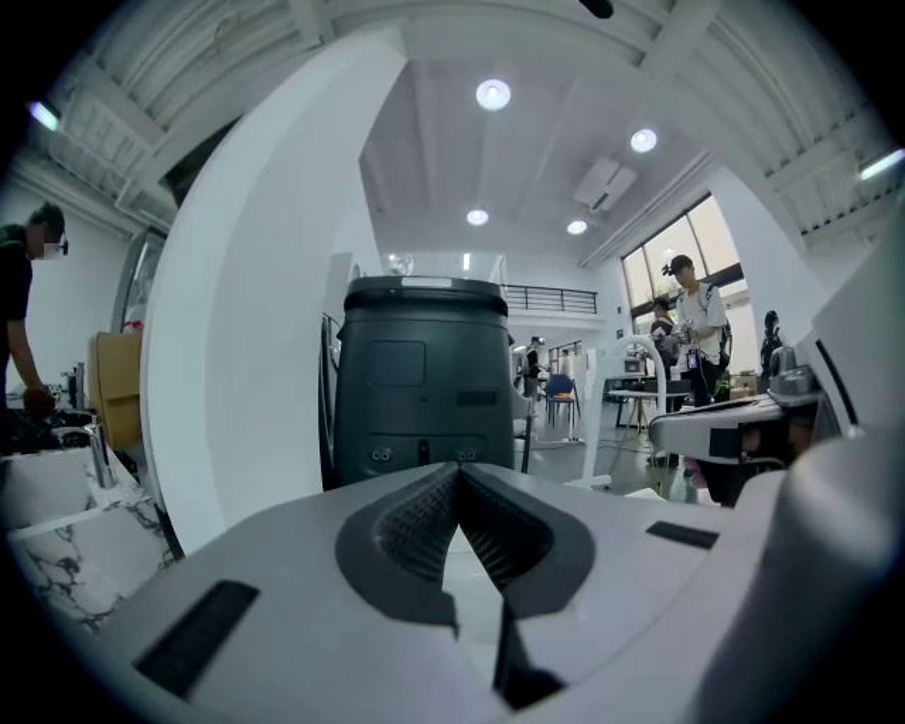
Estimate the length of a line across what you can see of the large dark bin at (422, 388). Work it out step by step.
Actual size ≈ 49.0 cm
Edge pixels: (338, 381), (508, 381)
Size in the image = 508 − 338 = 170 px
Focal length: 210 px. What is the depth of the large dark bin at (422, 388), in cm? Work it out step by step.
Depth = focal length × actual size ÷ size in the image = 210 × 49.0 ÷ 170 = 60.5 cm
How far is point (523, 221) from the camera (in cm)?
531.9
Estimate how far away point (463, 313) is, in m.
0.598
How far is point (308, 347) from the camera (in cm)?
35.0
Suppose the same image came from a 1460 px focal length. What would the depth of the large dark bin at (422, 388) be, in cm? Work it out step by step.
Depth = focal length × actual size ÷ size in the image = 1460 × 49.0 ÷ 170 = 420.8 cm
